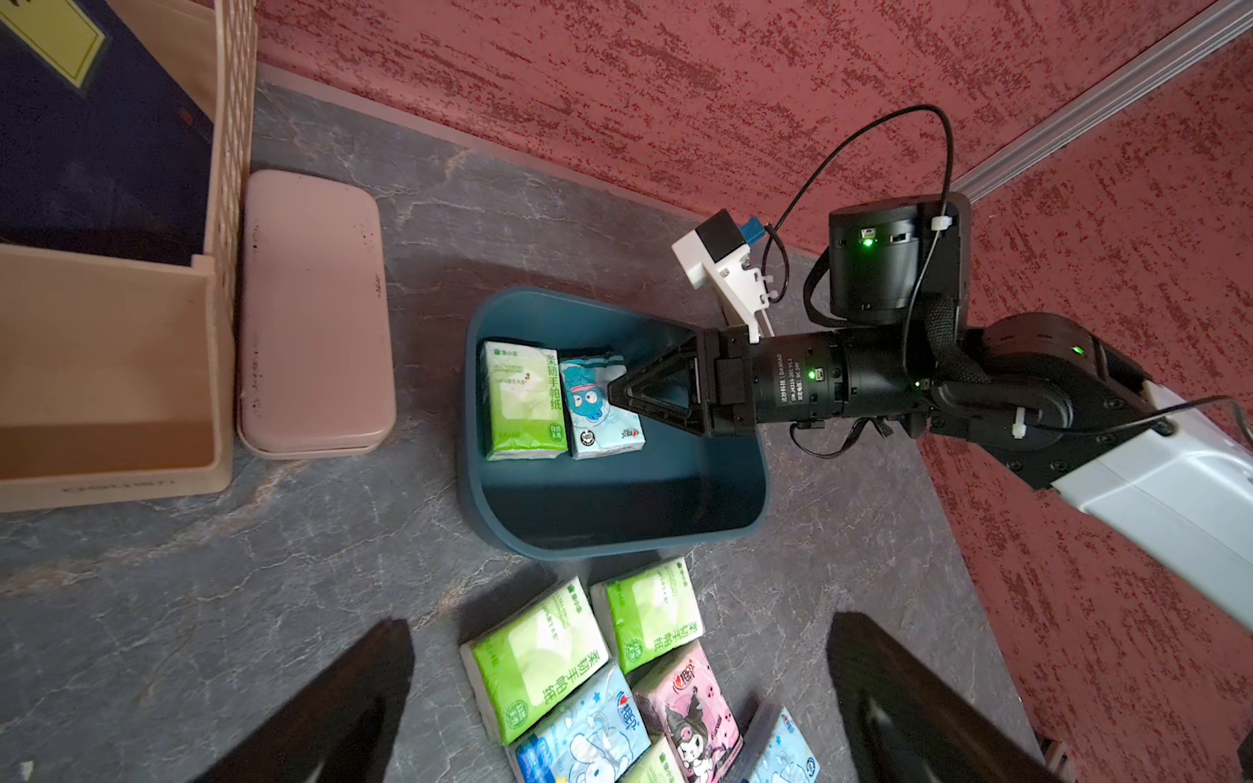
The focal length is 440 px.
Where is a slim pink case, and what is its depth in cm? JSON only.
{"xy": [315, 335], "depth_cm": 24.4}
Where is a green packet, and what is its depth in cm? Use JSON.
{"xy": [532, 659], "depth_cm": 24.8}
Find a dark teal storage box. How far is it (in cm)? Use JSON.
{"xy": [680, 493], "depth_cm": 38.4}
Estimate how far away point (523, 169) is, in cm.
42.4
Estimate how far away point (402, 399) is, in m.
0.29
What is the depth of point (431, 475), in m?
0.28
